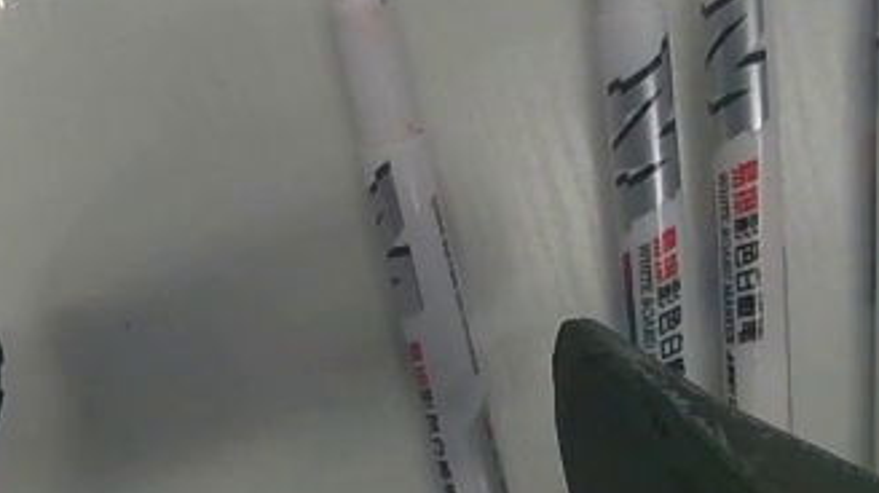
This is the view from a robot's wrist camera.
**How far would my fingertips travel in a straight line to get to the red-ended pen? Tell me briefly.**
About 0.027m straight-line.

